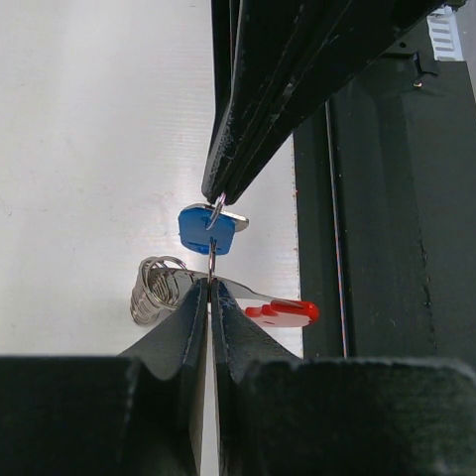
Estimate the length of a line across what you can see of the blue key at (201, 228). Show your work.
True size: about 2.2 cm
Endpoints: (179, 221), (232, 239)
Size in pixels = sqrt((232 - 179)^2 + (239 - 221)^2) = 56 px
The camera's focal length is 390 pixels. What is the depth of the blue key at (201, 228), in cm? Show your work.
Distance from the camera = focal length * true size / size in pixels = 390 * 2.2 / 56 = 15.3 cm
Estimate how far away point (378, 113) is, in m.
0.336
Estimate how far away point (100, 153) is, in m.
0.316
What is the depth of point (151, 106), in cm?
33.0
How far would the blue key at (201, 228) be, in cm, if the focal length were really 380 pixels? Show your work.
Distance from the camera = focal length * true size / size in pixels = 380 * 2.2 / 56 = 14.9 cm
